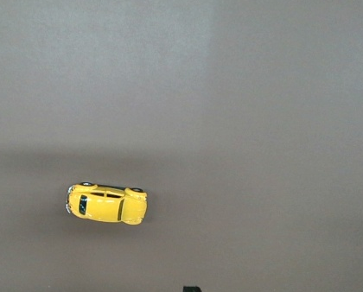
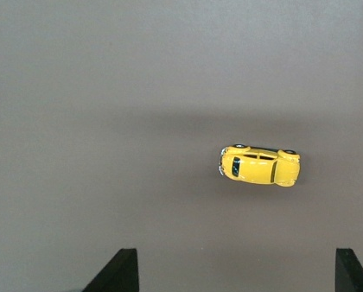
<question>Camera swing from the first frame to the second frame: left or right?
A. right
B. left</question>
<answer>B. left</answer>
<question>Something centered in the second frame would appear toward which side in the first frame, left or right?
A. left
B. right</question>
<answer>A. left</answer>
